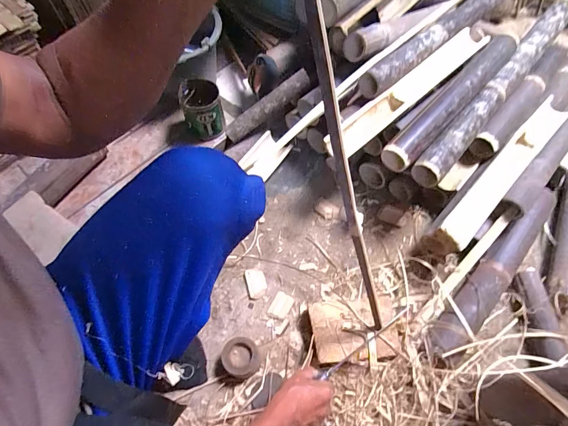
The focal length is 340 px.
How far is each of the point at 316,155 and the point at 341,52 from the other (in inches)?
9.78

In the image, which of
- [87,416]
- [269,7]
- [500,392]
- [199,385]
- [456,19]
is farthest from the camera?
[269,7]

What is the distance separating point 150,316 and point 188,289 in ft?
0.168

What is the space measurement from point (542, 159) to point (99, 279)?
0.871 m

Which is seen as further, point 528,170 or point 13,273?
point 528,170

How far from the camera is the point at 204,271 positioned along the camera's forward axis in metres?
0.392

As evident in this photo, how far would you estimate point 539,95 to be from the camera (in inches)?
32.69

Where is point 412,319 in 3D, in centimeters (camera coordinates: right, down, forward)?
(26.1, 21.7, 69.4)

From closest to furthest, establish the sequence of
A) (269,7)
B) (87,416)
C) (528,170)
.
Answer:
(87,416), (528,170), (269,7)

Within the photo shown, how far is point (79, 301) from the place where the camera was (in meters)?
0.367

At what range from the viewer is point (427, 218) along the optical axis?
824 mm

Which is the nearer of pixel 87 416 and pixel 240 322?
pixel 87 416

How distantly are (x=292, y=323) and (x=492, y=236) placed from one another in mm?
461

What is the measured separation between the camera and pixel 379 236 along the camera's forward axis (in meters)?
0.818

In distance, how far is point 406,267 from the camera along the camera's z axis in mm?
757

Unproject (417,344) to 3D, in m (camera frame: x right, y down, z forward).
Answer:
(0.258, 0.254, 0.659)

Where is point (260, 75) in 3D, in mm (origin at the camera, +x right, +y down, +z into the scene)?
(-60, -349, 861)

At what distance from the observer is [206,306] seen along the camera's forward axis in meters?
0.411

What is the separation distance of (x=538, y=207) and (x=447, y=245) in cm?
25.7

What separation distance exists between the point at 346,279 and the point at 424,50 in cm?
54.9

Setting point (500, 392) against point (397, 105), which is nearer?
point (500, 392)

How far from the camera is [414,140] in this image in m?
0.664

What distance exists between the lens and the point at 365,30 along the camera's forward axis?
0.731m
